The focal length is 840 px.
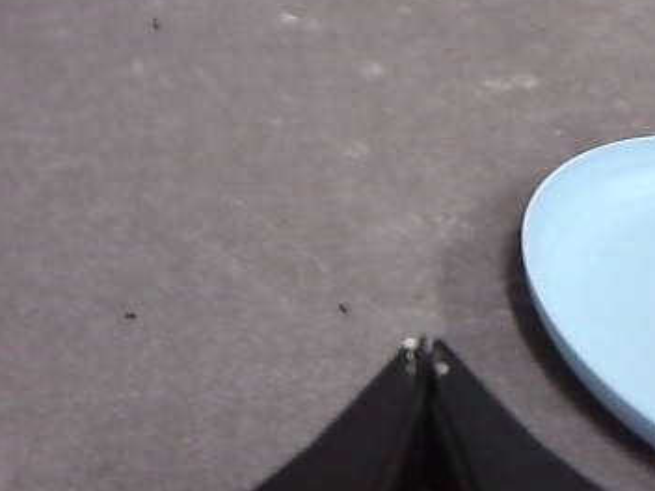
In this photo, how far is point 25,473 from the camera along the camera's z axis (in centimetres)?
24.7

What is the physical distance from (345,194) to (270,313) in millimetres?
80

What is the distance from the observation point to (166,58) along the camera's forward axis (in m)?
0.452

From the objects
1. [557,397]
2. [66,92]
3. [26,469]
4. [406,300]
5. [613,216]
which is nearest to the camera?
[26,469]

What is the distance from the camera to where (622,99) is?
446 millimetres

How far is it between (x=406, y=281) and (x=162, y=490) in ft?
0.382

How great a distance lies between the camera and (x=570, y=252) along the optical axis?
0.317 meters

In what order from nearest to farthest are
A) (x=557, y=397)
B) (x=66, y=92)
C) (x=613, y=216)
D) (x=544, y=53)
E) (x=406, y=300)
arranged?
(x=557, y=397) < (x=406, y=300) < (x=613, y=216) < (x=66, y=92) < (x=544, y=53)

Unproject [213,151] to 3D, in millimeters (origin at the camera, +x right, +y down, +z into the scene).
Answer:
(-50, -42, 381)

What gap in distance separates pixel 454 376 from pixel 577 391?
6.88 inches

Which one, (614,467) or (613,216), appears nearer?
(614,467)

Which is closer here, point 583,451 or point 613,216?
point 583,451

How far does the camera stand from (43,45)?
455mm

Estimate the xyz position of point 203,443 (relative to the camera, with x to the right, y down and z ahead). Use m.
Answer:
(-0.035, 0.057, 0.255)

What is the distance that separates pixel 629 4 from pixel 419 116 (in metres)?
0.239

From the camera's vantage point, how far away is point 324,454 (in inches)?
3.78

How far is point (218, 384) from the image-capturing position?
0.898ft

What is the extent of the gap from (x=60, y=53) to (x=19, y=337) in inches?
8.22

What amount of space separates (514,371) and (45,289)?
0.535 feet

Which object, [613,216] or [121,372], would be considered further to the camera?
[613,216]

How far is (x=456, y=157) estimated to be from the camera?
39.0cm

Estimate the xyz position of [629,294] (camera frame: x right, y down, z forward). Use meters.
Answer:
(0.114, 0.019, 0.309)

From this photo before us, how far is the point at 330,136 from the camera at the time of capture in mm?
397
